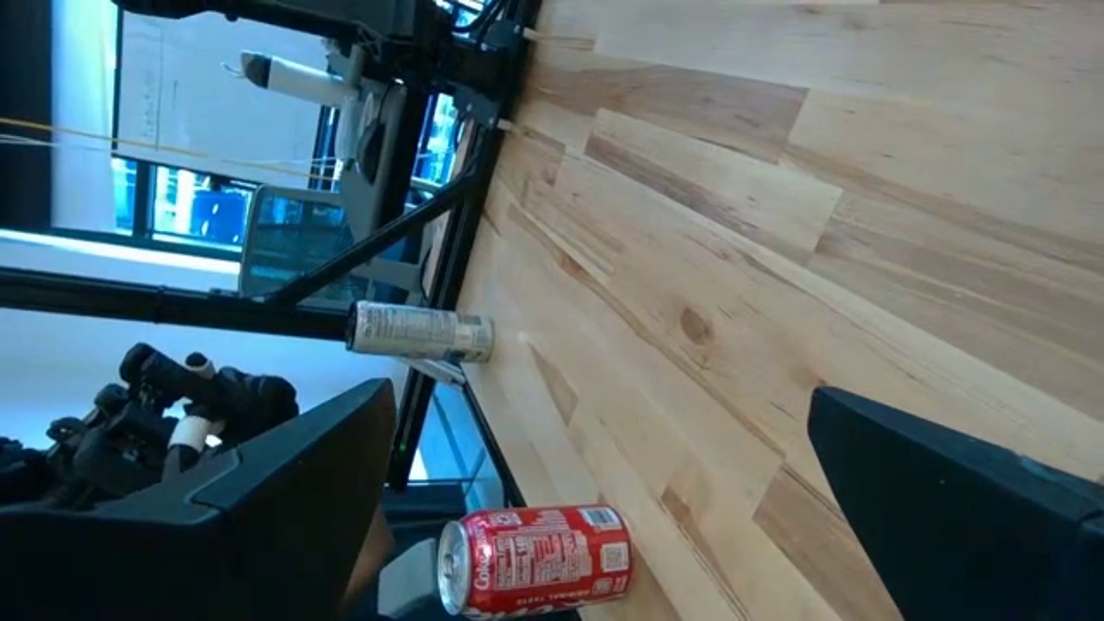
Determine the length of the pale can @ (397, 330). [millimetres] Probably 159 mm.
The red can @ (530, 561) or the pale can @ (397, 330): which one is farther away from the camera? It would be the pale can.
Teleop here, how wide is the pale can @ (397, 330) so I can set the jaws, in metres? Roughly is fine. Best guess: 0.06 m.
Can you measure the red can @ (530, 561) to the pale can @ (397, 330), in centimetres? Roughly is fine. Somewhere around 35 cm.
